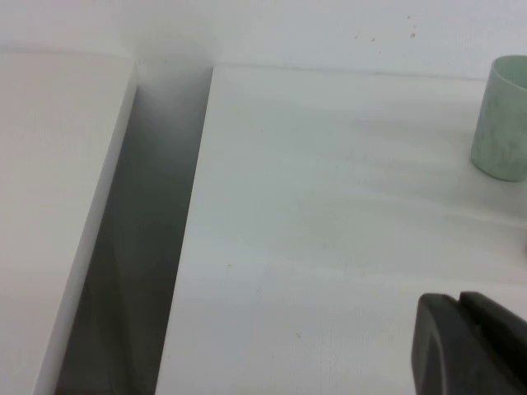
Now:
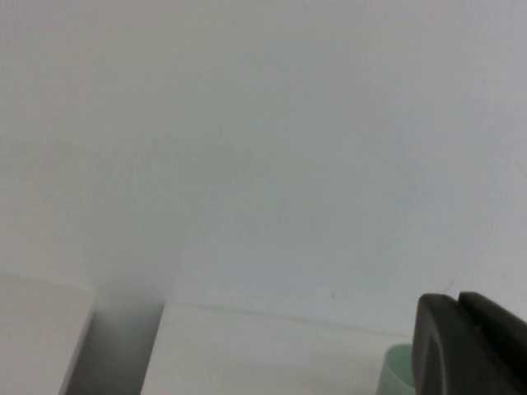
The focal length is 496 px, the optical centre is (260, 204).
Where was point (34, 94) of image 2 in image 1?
out of view
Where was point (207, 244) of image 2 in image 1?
out of view
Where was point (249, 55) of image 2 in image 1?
out of view
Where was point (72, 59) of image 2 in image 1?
out of view
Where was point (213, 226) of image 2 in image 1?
out of view
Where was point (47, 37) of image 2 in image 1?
out of view
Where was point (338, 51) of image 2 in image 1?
out of view
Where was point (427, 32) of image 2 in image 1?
out of view
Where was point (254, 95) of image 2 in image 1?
out of view
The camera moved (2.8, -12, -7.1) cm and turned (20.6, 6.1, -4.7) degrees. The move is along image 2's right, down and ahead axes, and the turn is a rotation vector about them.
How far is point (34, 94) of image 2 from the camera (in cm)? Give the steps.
Match in image 1: out of view, so can't triangulate
Estimated depth ~ 52.4 cm
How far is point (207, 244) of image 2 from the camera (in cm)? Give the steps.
Match in image 1: out of view, so can't triangulate
Estimated depth ~ 60.6 cm
